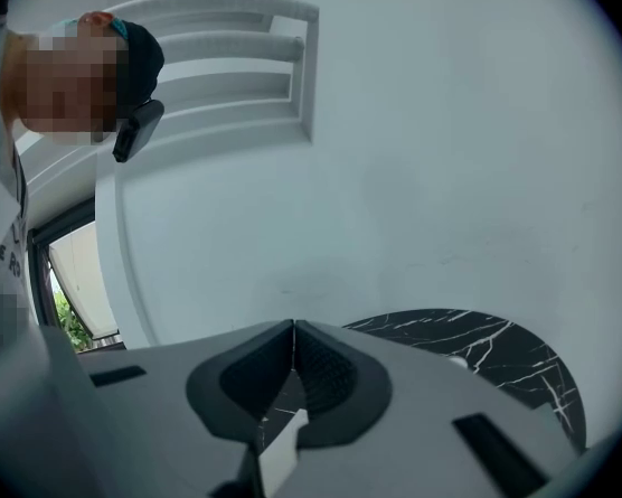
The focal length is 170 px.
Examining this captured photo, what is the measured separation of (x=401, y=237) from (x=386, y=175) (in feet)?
0.742

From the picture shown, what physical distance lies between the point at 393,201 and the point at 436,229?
6.85 inches

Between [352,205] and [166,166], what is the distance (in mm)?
833

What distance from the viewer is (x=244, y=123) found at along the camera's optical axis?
0.666m

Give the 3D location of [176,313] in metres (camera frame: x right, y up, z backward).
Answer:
(-0.472, -0.243, -0.479)

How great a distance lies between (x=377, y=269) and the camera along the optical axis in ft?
2.384

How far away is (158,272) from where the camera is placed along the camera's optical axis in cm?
46.7

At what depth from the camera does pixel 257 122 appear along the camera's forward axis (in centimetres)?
69.5

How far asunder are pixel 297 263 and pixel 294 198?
0.285 metres

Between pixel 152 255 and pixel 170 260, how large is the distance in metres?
0.074

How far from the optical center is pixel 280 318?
24.88 inches

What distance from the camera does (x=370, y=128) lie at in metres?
0.493

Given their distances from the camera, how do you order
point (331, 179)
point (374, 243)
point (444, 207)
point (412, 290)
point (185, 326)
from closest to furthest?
point (444, 207) → point (185, 326) → point (412, 290) → point (374, 243) → point (331, 179)

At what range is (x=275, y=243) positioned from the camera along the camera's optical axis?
0.660 metres

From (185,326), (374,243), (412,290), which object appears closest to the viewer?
(185,326)

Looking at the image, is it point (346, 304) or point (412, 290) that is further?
point (346, 304)

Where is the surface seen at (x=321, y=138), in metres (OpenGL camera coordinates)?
(0.060, 0.537, -0.722)

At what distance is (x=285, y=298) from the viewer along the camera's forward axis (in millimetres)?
650

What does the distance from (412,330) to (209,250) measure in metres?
0.744

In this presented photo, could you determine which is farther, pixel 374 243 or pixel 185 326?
pixel 374 243

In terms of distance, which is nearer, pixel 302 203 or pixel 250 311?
pixel 250 311

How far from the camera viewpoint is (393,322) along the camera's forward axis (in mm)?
570

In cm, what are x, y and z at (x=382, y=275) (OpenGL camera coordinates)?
(31.0, -11.9, -71.5)
